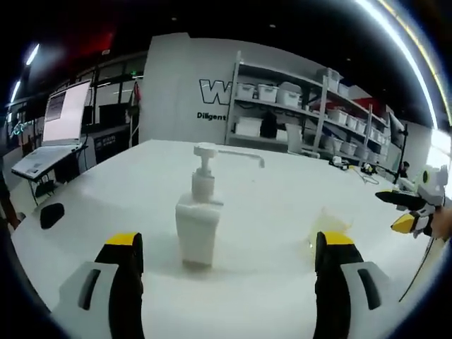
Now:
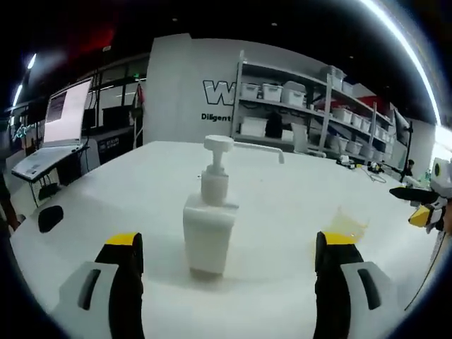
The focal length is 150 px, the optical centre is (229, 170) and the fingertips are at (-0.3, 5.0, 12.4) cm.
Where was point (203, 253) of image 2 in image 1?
[194, 245]
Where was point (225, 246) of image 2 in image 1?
[212, 239]
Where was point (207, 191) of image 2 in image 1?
[197, 190]
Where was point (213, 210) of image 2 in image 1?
[202, 207]
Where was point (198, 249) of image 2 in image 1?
[189, 243]
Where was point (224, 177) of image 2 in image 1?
[211, 179]
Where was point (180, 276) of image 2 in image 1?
[174, 267]
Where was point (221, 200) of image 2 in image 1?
[208, 199]
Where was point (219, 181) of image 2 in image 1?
[206, 182]
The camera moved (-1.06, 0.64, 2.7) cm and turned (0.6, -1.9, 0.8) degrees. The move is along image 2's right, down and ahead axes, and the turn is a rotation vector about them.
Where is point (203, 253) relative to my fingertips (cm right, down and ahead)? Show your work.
Same point in image 1: (194, 245)
Lens distortion: too large to triangulate
Estimated depth ≈ 16.8 cm
Right of the camera ≈ -3.3 cm
Down from the camera ≈ 10.6 cm
From the fingertips = (right, down, depth) - fingertips = (-3.3, 10.6, 16.8) - (-0.3, 5.0, 12.4) = (-3.0, 5.6, 4.4) cm
Between the fingers? no
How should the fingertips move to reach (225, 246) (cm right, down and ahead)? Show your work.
Same point in image 1: (212, 239)
Lens distortion: small
With the camera's turn undone = (212, 239) rotated by (-0.6, 1.9, -0.8) degrees = (218, 241)
Parallax in x = 218 - 225 = -7 px, too small to triangulate
Estimated depth ≈ 16.3 cm
Right of the camera ≈ -0.5 cm
Down from the camera ≈ 9.2 cm
From the fingertips = (right, down, depth) - fingertips = (-0.5, 9.2, 16.3) - (-0.3, 5.0, 12.4) = (-0.2, 4.2, 3.9) cm
Between the fingers? no
